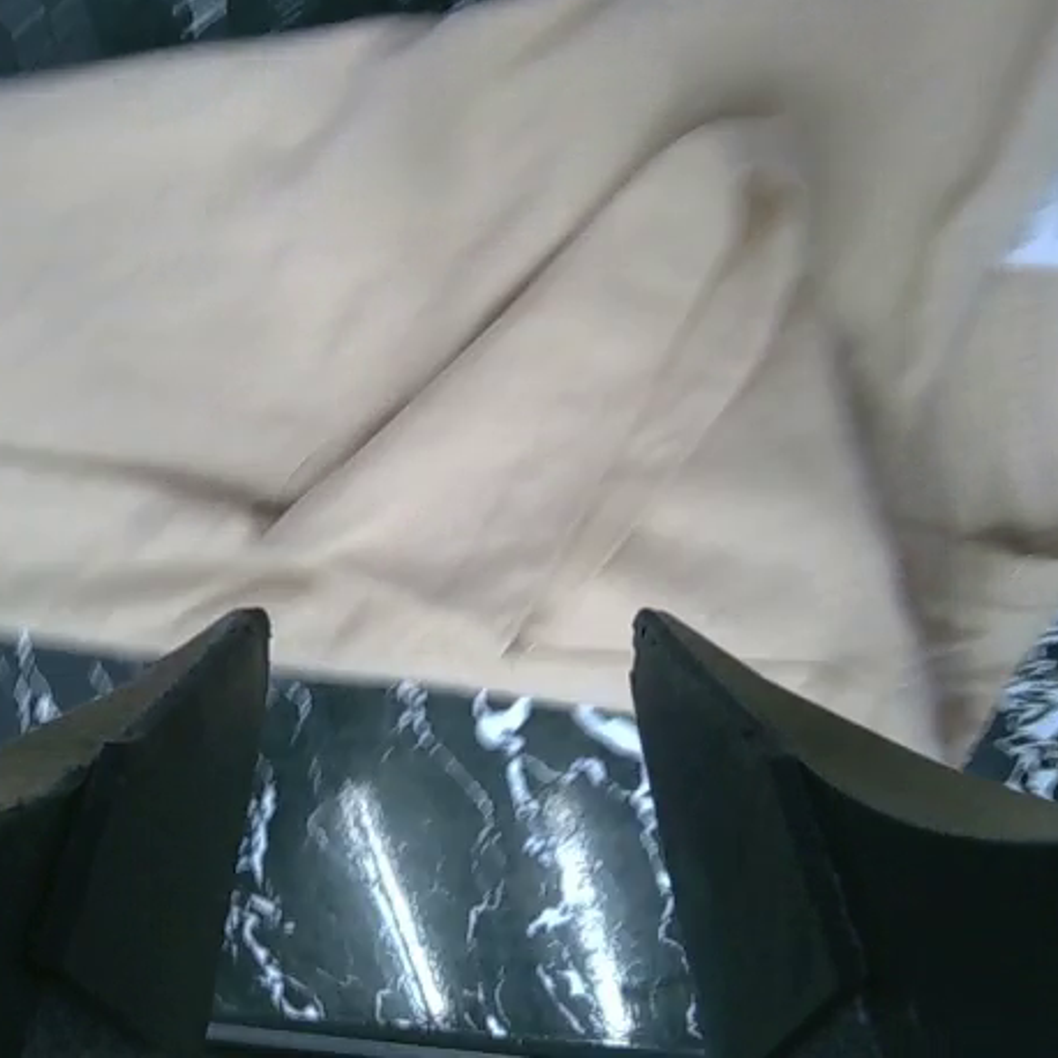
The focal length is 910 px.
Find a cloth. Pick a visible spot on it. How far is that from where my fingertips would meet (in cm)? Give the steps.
Where the fingertips would meet: at (444, 631), depth ~ 14.9 cm
Cloth: at (93, 354), depth ~ 32.2 cm
Forward = object depth - fingertip depth = 32.2 - 14.9 = 17.3 cm
Right of the fingertips ~ -12.7 cm
Down from the fingertips ~ -7.6 cm
Distance = sqrt(forward**2 + right**2 + down**2) = sqrt(17.3**2 + (-12.7)**2 + (-7.6)**2) = 22.8 cm
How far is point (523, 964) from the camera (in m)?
0.40
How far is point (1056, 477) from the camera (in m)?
0.24
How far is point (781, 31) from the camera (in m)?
0.21
